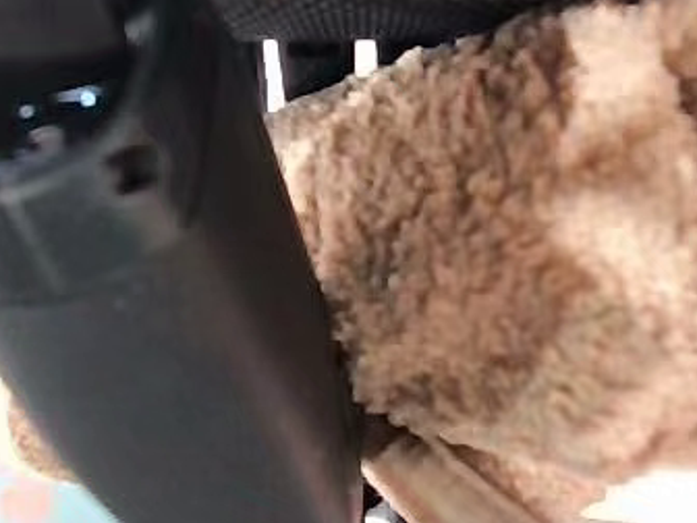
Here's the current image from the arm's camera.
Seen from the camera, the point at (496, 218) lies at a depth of 7 cm.
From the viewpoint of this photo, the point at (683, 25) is 6 cm away.
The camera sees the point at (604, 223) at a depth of 7 cm.
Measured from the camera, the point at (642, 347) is 7 cm away.
